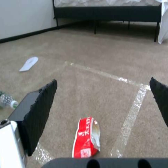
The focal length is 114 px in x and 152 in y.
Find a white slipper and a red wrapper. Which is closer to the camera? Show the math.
White slipper: at (29, 63), depth ~ 110.6 cm
Red wrapper: at (86, 137), depth ~ 44.3 cm
Comparison: 44.3 < 110.6
Answer: red wrapper
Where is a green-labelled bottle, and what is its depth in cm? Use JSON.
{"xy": [3, 99], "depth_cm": 62.6}
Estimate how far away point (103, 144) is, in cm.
45.1
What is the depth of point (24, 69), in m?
1.005
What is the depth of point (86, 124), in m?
0.498
